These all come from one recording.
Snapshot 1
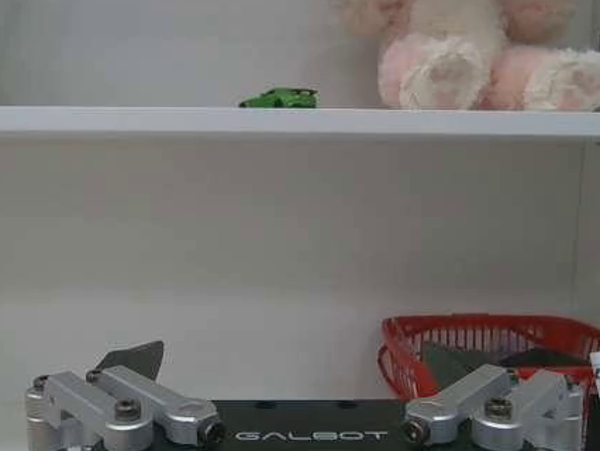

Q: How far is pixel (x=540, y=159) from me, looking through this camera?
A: 69.7 cm
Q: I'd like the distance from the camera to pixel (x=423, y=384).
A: 53.9 cm
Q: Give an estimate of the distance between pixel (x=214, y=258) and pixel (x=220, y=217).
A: 5.1 cm
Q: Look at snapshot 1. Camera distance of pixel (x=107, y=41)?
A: 63.4 cm
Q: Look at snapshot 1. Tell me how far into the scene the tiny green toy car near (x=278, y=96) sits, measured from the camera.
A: 48.9 cm
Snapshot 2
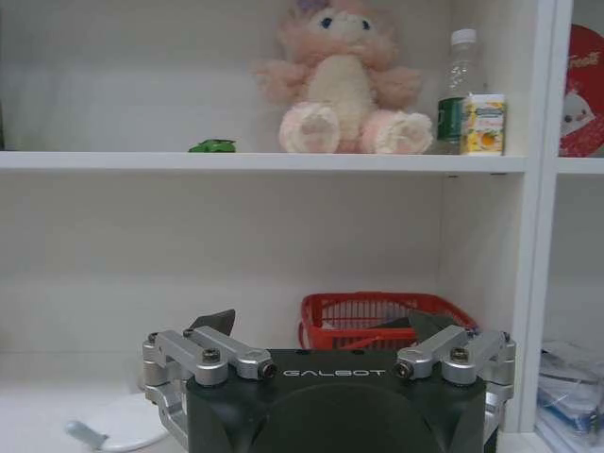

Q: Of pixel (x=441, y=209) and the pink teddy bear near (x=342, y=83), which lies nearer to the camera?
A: The pink teddy bear near (x=342, y=83)
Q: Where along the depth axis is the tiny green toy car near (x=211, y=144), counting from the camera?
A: 48.1 cm
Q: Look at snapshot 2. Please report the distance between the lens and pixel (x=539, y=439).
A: 45.9 cm
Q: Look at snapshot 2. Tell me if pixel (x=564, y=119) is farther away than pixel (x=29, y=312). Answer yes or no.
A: No
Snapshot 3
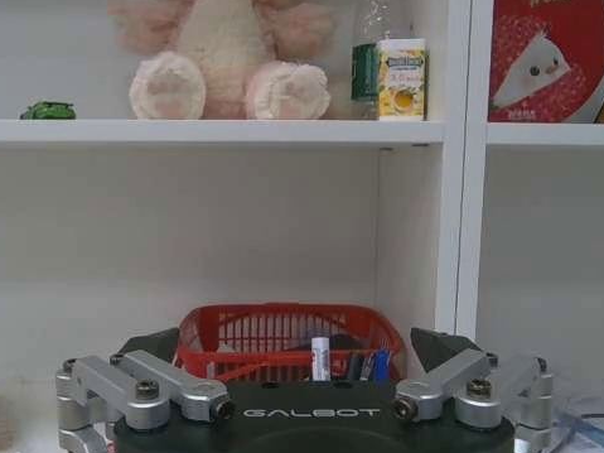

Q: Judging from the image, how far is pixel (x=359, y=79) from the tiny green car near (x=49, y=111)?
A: 31.6 cm
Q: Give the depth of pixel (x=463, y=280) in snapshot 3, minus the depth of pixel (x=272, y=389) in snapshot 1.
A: -24.2 cm
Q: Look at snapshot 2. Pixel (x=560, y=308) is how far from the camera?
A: 70.8 cm
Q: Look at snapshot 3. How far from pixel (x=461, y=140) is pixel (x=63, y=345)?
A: 58.2 cm
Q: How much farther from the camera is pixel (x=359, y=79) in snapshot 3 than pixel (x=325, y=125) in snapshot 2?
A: 8.4 cm
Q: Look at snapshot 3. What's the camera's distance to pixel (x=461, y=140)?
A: 44.4 cm
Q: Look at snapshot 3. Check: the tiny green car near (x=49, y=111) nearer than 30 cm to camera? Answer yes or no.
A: No
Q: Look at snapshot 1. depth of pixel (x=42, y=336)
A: 66.8 cm
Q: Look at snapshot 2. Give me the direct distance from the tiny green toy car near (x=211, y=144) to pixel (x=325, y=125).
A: 15.0 cm
